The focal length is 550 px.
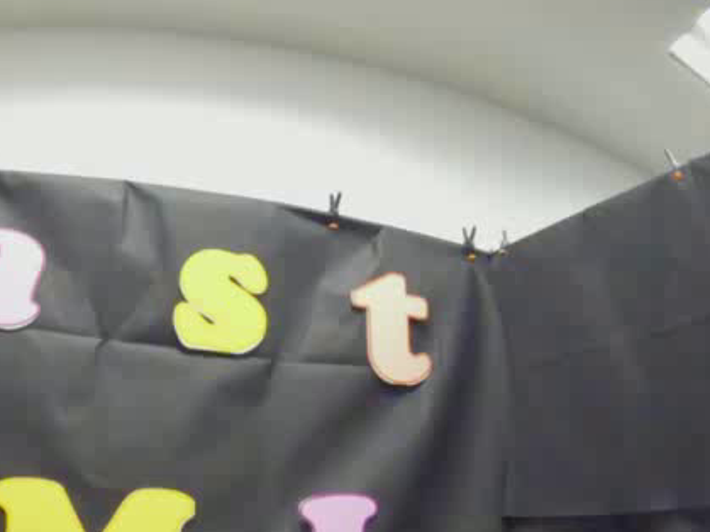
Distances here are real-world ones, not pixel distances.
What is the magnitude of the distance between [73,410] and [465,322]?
94.4 cm

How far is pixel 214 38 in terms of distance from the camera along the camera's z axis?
233.5cm

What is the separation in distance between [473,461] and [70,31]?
246.4cm

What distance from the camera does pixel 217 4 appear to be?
217.4cm

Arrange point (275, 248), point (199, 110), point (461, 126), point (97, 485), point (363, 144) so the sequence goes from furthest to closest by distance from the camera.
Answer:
point (461, 126)
point (363, 144)
point (199, 110)
point (275, 248)
point (97, 485)

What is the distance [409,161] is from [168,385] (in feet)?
5.569

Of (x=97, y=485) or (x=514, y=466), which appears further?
(x=514, y=466)

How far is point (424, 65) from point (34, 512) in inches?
106.63

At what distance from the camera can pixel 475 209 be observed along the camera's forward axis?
2.342 meters

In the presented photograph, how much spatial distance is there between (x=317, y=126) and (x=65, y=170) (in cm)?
125.8

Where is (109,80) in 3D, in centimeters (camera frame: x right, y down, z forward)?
(-87.5, -91.7, 195.6)

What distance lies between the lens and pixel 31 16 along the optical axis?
1953 mm

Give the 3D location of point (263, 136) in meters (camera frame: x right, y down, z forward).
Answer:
(-0.308, -0.579, 2.060)

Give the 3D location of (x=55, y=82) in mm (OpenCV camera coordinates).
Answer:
(-1067, -924, 1858)

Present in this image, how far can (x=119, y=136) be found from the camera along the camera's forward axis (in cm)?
180.5

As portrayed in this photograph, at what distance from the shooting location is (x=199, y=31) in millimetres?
2281

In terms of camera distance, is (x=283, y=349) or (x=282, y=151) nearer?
(x=283, y=349)

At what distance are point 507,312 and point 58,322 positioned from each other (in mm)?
1076

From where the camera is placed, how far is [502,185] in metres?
2.541

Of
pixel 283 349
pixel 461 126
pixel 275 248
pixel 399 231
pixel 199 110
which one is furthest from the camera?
pixel 461 126

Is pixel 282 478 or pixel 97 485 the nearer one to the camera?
pixel 97 485

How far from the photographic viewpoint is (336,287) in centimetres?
126.1

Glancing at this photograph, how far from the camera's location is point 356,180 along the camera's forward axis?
2119mm
